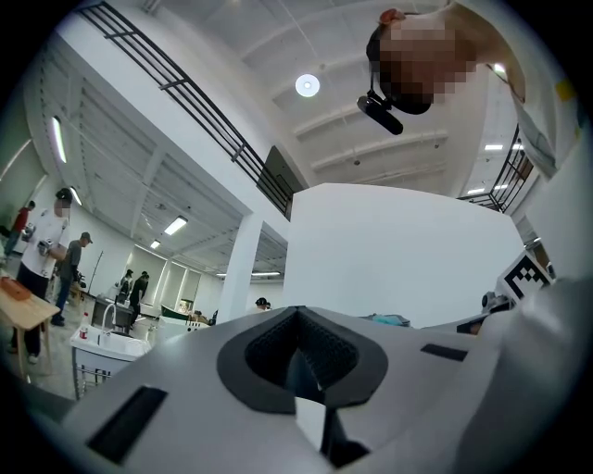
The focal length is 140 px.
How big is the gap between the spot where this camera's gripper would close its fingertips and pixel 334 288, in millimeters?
2030

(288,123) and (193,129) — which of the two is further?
(288,123)

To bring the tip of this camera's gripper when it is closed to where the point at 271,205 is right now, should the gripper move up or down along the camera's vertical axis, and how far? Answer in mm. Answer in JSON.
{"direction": "up", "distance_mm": 646}

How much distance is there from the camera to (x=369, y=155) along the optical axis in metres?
4.570

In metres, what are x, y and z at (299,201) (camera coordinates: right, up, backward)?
(0.106, 0.853, -3.157)

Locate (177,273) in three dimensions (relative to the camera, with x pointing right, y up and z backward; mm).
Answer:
(-5109, -1535, -4950)

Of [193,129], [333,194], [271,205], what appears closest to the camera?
[193,129]

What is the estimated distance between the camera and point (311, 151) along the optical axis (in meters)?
4.822

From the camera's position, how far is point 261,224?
2.100 meters

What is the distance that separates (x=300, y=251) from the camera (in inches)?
98.66

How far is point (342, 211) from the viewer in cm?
248.3

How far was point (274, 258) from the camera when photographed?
4.299 metres

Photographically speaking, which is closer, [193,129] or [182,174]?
[193,129]

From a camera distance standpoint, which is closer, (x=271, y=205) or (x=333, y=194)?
(x=271, y=205)

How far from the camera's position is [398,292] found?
4.951 feet

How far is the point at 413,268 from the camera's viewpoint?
153.6cm

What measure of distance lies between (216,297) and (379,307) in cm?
671.4

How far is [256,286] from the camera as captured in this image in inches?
236.42

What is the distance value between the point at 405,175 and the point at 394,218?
190.14 inches

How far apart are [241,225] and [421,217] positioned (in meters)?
2.768

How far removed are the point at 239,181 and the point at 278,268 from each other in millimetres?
3667

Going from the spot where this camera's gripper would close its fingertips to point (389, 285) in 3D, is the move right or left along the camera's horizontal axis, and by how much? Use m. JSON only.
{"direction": "right", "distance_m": 1.242}

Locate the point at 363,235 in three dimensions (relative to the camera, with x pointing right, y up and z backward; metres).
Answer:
(1.084, 0.043, -2.088)

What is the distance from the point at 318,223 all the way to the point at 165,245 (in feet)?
18.011

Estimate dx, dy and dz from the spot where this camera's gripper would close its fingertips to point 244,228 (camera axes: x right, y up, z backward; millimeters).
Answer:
(-725, 197, -1796)

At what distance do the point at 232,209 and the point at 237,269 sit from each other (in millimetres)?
1246

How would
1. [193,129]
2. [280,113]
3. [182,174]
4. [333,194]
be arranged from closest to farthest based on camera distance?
[193,129], [182,174], [333,194], [280,113]
